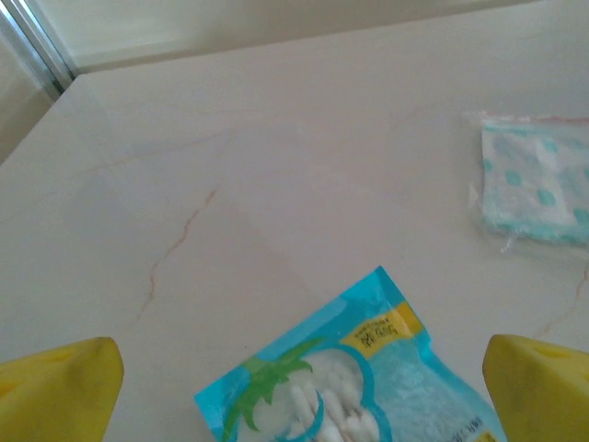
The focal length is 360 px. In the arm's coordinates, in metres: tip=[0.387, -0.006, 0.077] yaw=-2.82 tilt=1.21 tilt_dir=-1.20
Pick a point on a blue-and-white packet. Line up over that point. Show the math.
Blue-and-white packet: at (350, 387)
Going straight down, the gripper lands at: (321, 414)
Offset right in the picture ≈ 0.011 m
Offset up in the picture ≈ 0.008 m
Picture right, in the arm's axes = (cos(yaw), sin(yaw)) = (cos(-2.82), sin(-2.82)) = (-0.949, -0.316)
Picture up, in the arm's axes = (-sin(yaw), cos(yaw)) = (0.316, -0.949)
Move = offset right * picture right + offset up * picture up = 0.011 * (-0.949, -0.316) + 0.008 * (0.316, -0.949) = (-0.008, -0.011) m
New position = tip + move = (0.387, -0.006) + (-0.008, -0.011) = (0.379, -0.017) m
Length of the move = sqrt((-0.008)^2 + (-0.011)^2) = 0.014 m
Lined up already (within 0.02 m)? 0.014 < 0.02, so yes
